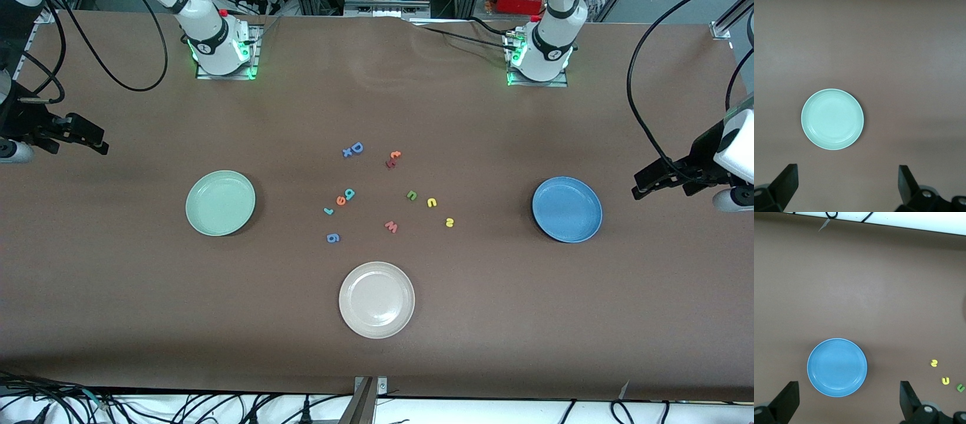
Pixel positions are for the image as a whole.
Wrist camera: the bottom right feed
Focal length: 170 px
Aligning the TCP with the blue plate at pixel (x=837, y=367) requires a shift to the left.
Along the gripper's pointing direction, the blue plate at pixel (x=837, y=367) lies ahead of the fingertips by 0.410 m.
